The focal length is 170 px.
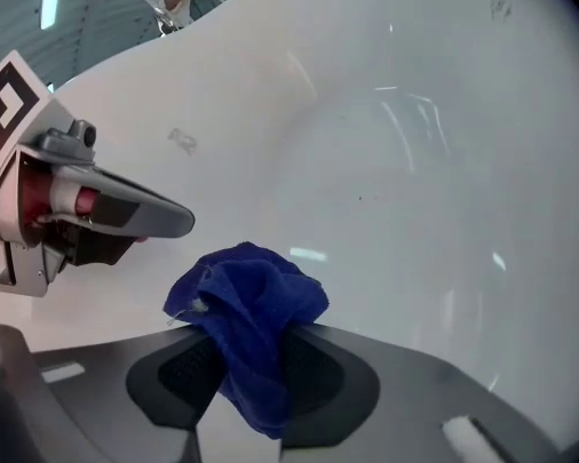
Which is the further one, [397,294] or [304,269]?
[304,269]

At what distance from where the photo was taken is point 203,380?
0.200 feet

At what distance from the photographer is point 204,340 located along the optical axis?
6.6 cm

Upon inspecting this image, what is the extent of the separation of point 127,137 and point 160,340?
308 millimetres

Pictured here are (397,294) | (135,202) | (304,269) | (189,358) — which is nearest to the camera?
(189,358)

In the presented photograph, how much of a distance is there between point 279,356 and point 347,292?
14.4 cm

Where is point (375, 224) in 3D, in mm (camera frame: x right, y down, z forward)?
(119, -10, 231)

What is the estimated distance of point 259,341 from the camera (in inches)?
3.12

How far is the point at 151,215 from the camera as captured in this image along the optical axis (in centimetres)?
9.5

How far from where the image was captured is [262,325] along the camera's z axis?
84 mm

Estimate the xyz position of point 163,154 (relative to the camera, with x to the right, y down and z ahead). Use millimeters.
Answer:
(-209, -133, 230)

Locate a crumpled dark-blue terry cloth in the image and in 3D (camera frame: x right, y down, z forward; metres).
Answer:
(252, 288), at (-0.020, 0.032, 0.091)

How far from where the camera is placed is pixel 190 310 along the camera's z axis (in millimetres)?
79

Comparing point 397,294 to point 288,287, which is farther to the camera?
point 397,294

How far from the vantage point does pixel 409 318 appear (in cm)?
15.5

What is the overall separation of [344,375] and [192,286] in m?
0.090

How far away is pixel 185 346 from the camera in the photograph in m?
0.055

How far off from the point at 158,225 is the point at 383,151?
35.4 cm
